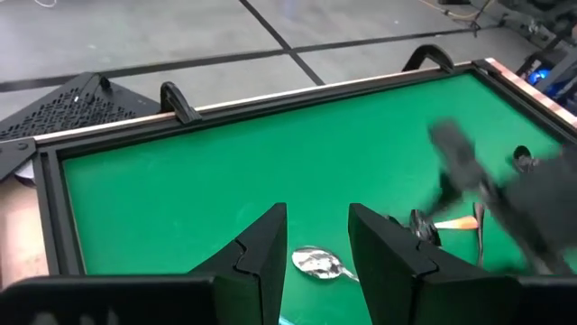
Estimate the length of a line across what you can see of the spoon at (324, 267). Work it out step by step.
Actual size ≈ 2.9 cm
Edges: (321, 278), (330, 252)
Apparent size = √((330 - 321)² + (278 - 252)²) = 28 px
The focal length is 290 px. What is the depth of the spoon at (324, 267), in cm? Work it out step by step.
Distance = focal length · actual size / apparent size = 290 · 2.9 / 28 = 30.0 cm
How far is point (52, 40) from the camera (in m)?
1.636
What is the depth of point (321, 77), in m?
2.019
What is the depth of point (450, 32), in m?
3.160
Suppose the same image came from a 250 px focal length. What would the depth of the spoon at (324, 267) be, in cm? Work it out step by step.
Distance = focal length · actual size / apparent size = 250 · 2.9 / 28 = 25.9 cm
